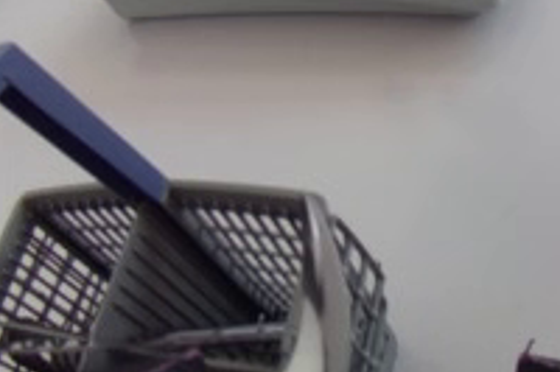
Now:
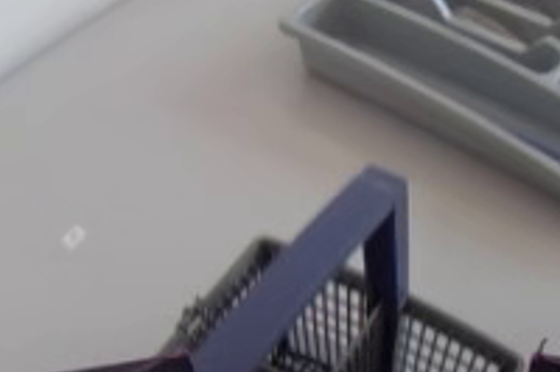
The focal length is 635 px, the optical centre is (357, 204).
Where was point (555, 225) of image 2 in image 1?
[417, 41]
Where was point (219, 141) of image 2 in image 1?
hidden
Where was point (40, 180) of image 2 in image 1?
out of view
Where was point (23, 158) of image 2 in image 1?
out of view
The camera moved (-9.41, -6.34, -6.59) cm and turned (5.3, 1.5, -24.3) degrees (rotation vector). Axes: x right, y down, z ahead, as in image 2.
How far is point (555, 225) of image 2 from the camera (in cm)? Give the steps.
Match in image 1: (417, 41)
Lens distortion: too large to triangulate
Estimated depth ≈ 48.4 cm
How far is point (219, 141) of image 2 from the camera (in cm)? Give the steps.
Match in image 1: hidden, so can't triangulate
Estimated depth ≈ 54.8 cm
